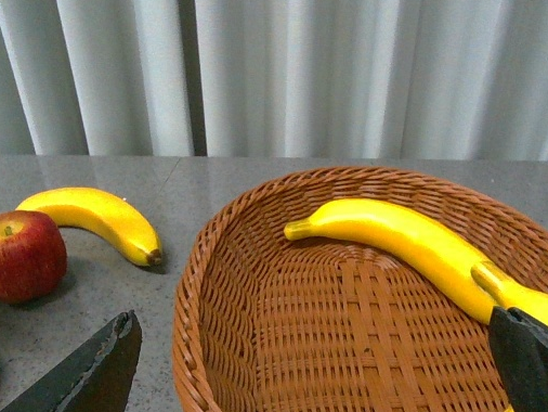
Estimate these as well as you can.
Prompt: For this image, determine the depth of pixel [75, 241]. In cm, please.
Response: 42.1 cm.

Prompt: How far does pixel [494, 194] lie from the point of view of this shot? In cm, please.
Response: 53.1 cm.

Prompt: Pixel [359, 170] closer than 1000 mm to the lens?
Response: Yes.

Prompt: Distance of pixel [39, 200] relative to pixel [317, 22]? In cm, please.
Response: 39.7 cm.

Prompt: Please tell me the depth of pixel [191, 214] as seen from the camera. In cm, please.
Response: 47.5 cm.

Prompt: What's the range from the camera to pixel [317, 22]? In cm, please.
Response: 56.5 cm.

